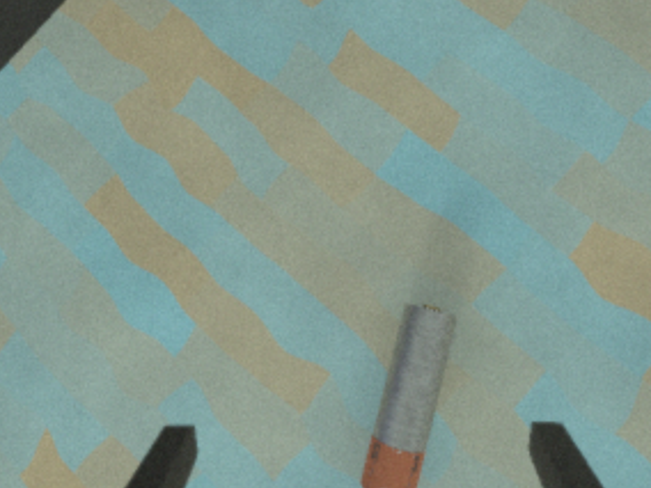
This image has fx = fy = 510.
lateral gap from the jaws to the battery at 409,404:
0.7 in to the right
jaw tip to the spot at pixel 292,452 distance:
3.9 in
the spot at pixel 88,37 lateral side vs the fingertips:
left
